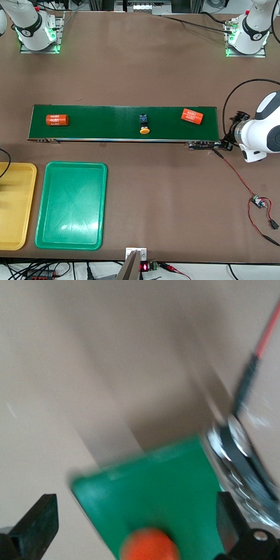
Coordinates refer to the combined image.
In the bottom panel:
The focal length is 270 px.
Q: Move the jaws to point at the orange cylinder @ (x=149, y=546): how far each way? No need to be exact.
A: Right: 1 centimetre and down: 8 centimetres
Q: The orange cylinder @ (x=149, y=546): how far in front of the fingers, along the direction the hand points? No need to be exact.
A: 7 centimetres
